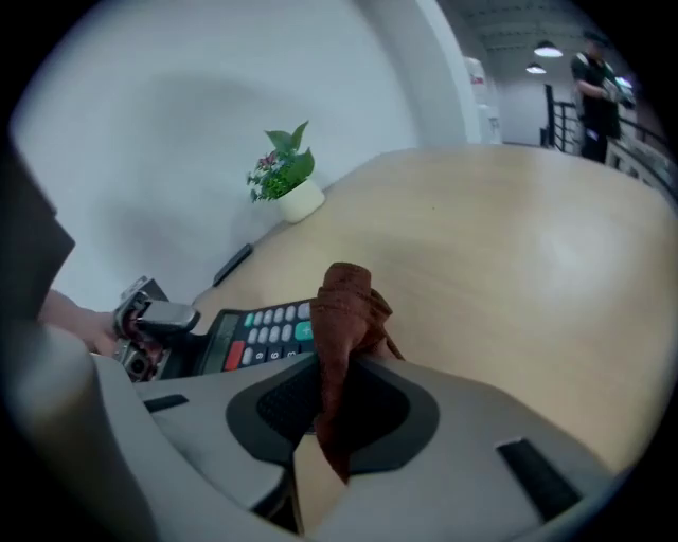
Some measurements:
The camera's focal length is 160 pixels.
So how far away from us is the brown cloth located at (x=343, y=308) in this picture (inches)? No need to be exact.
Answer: approx. 4 in
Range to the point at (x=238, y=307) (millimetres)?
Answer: approx. 253 mm
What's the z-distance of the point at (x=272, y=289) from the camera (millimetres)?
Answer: approx. 241 mm
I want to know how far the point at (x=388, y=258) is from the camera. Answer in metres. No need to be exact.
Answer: approx. 0.18 m
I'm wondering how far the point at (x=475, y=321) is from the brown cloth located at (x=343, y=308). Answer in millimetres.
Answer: approx. 98 mm
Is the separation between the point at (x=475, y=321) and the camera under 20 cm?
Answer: yes
